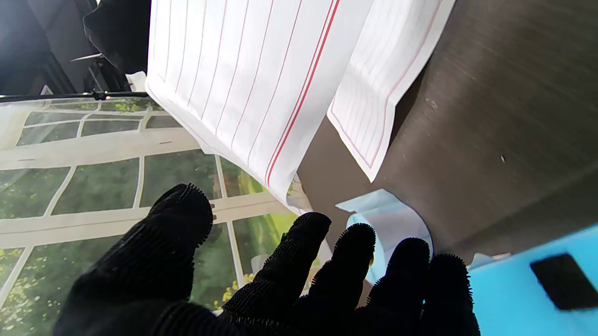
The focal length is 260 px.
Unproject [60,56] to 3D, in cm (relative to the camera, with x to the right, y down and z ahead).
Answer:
(-313.3, -164.6, 339.3)

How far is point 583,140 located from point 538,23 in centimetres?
7.7

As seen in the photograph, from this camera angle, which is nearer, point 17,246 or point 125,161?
point 17,246

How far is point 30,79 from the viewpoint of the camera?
10.657 ft

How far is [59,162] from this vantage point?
0.670m

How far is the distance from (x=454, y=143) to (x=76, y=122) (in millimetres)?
1018

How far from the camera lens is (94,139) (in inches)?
29.80

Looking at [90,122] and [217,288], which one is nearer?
[217,288]

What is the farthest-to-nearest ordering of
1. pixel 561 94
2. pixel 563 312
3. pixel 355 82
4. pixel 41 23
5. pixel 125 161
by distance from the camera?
pixel 41 23 > pixel 125 161 > pixel 355 82 > pixel 561 94 > pixel 563 312

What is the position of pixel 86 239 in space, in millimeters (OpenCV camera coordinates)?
(-422, 125, 519)

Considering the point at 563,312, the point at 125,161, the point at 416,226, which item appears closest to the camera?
the point at 563,312

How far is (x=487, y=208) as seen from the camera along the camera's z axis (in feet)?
0.690

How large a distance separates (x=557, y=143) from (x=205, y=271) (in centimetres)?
53.1

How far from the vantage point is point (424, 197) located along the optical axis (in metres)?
0.275

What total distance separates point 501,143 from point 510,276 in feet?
0.328

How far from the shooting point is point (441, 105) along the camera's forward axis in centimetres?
23.4

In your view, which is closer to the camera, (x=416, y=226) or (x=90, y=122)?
(x=416, y=226)

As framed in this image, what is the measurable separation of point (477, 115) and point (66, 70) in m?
4.861

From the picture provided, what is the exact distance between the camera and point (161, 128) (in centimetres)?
82.9

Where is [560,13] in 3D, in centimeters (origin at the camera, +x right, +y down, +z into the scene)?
(15.6, -9.6, 14.5)

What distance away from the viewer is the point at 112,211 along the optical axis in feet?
1.895

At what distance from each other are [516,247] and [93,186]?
78.8cm

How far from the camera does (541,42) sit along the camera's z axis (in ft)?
0.511
